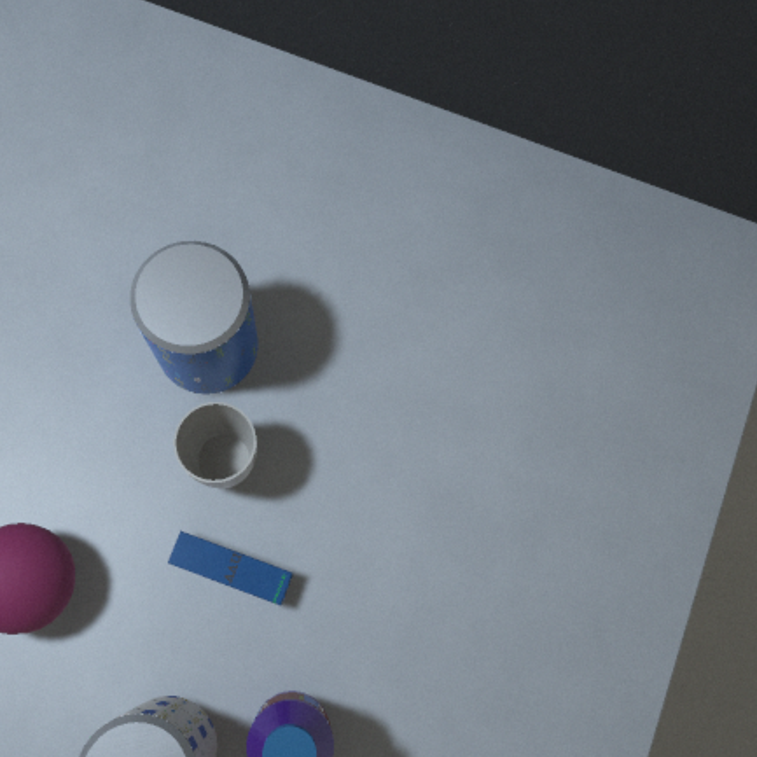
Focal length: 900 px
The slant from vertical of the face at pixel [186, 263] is 90 degrees.
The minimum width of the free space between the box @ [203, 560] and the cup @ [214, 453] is 3.5 centimetres.
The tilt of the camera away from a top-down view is 16 degrees.
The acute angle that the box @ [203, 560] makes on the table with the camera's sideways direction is 19 degrees.
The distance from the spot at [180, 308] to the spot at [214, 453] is 12.9 centimetres.
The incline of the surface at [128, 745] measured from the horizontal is 0 degrees.
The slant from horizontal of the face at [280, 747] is 0 degrees.
